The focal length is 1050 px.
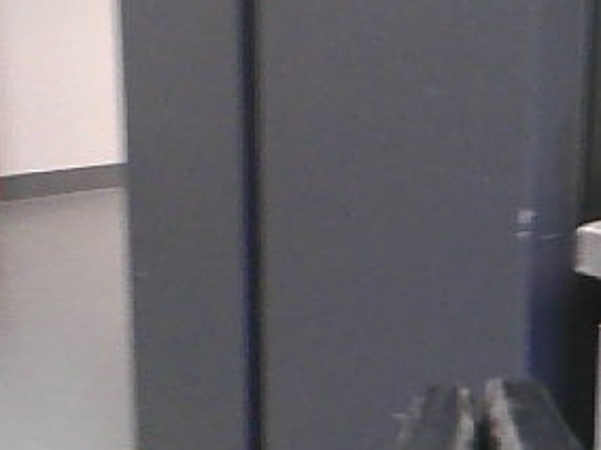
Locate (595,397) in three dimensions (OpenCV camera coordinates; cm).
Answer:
(26.3, 15.5, 92.3)

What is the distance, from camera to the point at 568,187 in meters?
0.92

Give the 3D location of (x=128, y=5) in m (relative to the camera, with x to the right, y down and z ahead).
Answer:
(-0.241, -0.311, 1.515)

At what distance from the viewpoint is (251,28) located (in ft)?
4.11

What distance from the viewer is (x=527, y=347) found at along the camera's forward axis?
930 mm

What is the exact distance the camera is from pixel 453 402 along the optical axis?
110mm

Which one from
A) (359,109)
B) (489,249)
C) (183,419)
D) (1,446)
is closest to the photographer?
(489,249)

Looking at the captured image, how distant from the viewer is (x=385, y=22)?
1.03m

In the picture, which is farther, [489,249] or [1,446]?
[1,446]

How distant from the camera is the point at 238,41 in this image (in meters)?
1.28

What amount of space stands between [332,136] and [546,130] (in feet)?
1.01

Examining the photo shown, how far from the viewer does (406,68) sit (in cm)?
101.4

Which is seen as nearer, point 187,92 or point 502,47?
point 502,47

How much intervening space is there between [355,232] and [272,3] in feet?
0.94

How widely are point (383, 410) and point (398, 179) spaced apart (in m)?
0.26

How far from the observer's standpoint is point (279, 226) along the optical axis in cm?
127.3

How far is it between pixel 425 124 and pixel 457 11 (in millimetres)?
119

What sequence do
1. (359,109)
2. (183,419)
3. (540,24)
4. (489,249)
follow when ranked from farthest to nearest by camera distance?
(183,419) > (359,109) > (489,249) > (540,24)

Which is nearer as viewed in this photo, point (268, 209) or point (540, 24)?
point (540, 24)

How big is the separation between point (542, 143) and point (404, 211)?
0.20 metres

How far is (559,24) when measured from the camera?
0.88 m

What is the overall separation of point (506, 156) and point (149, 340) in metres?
0.88

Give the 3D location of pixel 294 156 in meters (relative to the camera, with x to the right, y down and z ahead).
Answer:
(-0.007, -0.080, 1.223)
